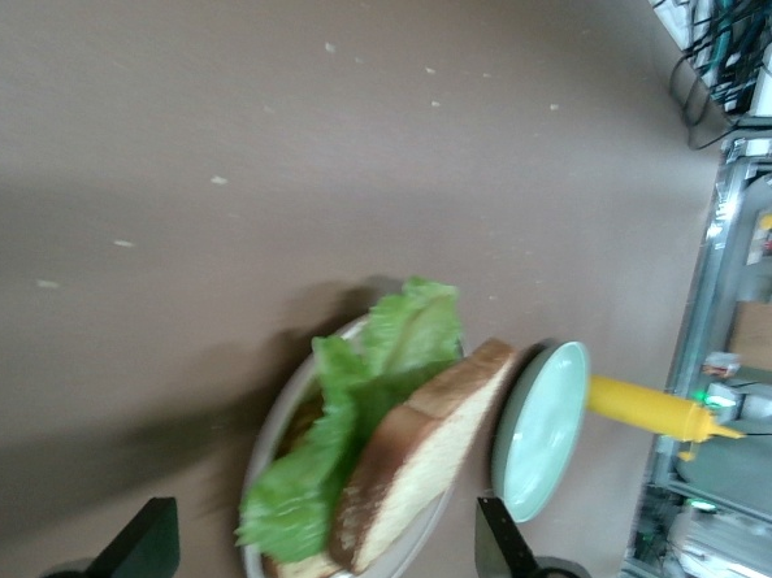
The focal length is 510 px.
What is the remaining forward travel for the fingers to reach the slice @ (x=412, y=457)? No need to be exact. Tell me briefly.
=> 6 cm forward.
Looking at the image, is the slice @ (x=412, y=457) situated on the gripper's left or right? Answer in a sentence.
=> For the slice @ (x=412, y=457), it's right.
